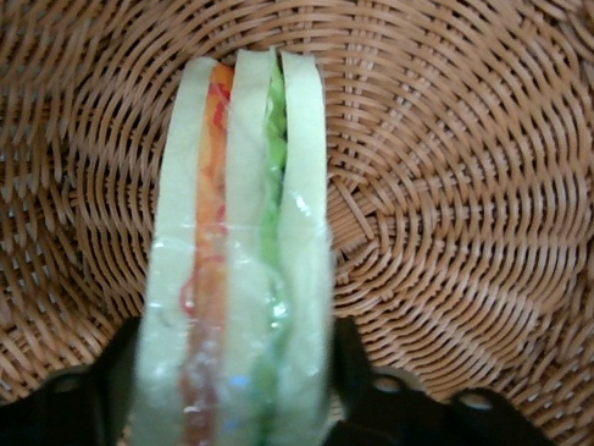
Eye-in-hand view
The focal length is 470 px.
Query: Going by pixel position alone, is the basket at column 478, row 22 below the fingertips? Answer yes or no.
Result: No
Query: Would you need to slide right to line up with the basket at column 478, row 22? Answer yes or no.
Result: Yes
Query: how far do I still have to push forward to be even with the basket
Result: 2.5 centimetres
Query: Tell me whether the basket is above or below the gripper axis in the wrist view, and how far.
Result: 10.8 centimetres up
